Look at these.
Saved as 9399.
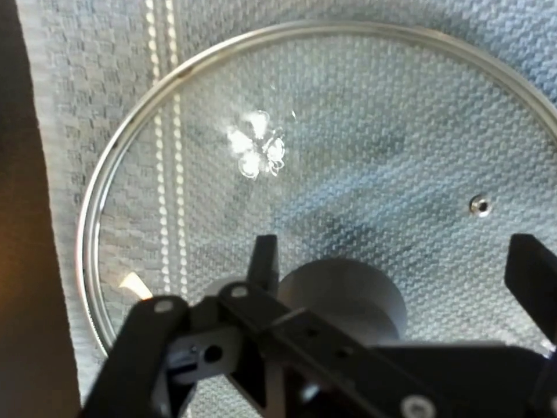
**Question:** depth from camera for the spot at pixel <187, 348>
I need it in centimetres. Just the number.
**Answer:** 11.2

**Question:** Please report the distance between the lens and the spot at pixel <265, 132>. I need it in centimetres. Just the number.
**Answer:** 19.8

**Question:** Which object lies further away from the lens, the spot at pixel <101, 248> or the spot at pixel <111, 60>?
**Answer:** spot at pixel <101, 248>

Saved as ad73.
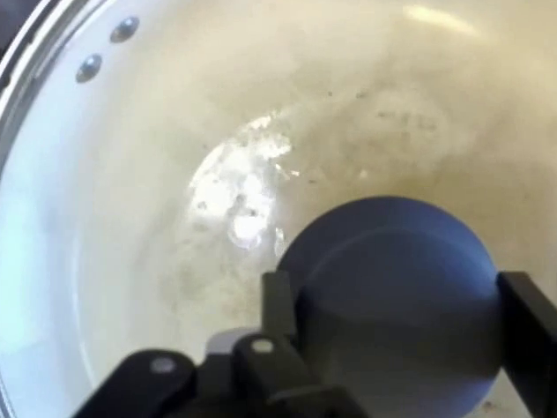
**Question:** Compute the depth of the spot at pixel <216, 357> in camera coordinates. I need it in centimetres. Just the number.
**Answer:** 13.0

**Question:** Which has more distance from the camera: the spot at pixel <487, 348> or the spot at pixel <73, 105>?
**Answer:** spot at pixel <73, 105>

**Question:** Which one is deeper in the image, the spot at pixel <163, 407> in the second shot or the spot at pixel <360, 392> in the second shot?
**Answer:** spot at pixel <360, 392> in the second shot

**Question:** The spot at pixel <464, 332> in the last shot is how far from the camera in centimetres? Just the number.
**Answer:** 15.4

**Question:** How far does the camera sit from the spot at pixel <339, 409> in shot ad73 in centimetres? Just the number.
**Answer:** 9.7

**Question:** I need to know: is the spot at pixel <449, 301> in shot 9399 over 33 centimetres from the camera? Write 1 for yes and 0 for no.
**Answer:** 0

